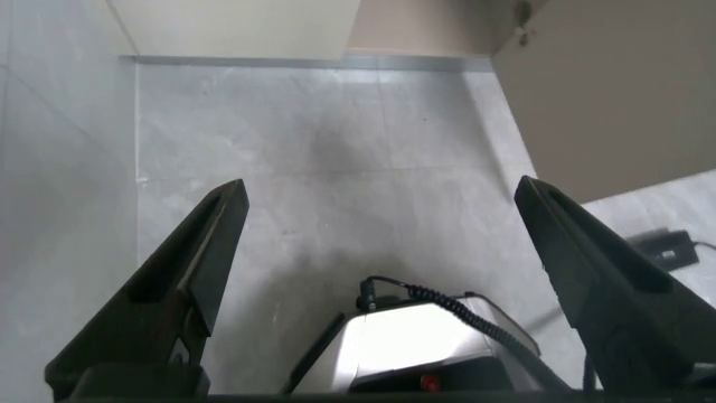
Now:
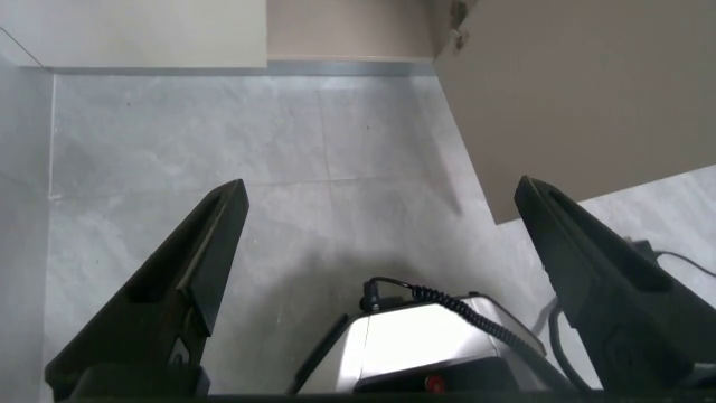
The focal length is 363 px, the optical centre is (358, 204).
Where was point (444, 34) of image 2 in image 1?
[506, 32]
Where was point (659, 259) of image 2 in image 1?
[695, 249]
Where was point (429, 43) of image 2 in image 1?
[488, 40]
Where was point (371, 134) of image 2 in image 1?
[429, 126]
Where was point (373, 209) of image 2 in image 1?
[432, 197]
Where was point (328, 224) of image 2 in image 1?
[392, 210]
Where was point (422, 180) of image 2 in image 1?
[475, 171]
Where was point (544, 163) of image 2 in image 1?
[613, 152]
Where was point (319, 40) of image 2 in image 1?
[390, 35]
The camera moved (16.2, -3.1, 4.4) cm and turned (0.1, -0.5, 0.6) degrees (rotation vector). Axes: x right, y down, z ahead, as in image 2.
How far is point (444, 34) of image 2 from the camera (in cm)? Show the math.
Match in image 1: (506, 32)
Lens distortion: small
Without the rotation = (506, 32) rotated by (-0.1, 0.5, -0.6) degrees = (508, 31)
Shift in x = 508 - 444 = 64 px
Pixels from centre = 508 - 358 = 150 px
Depth = (focal length * move right - pixels from centre * move ahead) / shift = (363 * 16.2 - 150 * 4.4) / 64 = (5880.6 - 660) / 64 = 5220.6 / 64 = 81.6 cm
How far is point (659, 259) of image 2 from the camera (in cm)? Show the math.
Match in image 1: (695, 249)
Lens distortion: small
Without the rotation = (695, 249) rotated by (-0.1, 0.5, -0.6) degrees = (701, 246)
Shift in x = 701 - 659 = 42 px
Pixels from centre = 701 - 358 = 343 px
Depth = (focal length * move right - pixels from centre * move ahead) / shift = (363 * 16.2 - 343 * 4.4) / 42 = (5880.6 - 1509.2) / 42 = 4371.4 / 42 = 104.1 cm
